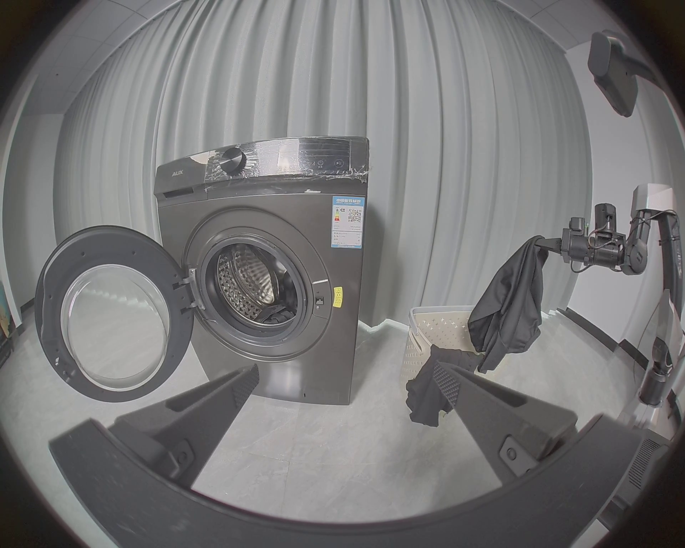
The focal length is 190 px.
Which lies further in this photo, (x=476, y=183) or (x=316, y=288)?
(x=476, y=183)

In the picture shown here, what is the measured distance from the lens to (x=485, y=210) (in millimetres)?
868

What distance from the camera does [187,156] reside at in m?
0.34

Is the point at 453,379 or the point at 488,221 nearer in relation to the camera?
the point at 453,379

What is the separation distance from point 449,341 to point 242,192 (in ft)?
3.02

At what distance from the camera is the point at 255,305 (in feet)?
2.35

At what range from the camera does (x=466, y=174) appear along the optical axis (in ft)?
2.60

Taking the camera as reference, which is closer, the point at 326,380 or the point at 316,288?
the point at 316,288

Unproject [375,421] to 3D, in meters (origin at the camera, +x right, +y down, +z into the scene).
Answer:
(0.121, 0.540, 0.556)

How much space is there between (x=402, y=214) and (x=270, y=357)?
3.016ft

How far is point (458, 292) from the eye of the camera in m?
1.06

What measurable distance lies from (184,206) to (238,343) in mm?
435

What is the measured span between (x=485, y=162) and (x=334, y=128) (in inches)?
33.54

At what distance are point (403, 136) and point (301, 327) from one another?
0.99m

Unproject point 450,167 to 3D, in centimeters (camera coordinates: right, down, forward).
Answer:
(58.3, -56.9, 82.7)

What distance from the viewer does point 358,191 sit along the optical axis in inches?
14.39

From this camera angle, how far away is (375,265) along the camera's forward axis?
3.228 ft

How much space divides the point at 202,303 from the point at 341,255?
1.488 ft

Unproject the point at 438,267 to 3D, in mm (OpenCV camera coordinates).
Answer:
(566, -34, 1016)

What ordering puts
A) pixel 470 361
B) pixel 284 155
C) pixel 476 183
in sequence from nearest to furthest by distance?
pixel 284 155, pixel 470 361, pixel 476 183

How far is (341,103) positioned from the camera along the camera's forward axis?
0.70 m

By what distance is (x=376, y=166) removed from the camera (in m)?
0.84

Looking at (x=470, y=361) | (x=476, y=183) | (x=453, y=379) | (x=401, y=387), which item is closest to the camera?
(x=453, y=379)
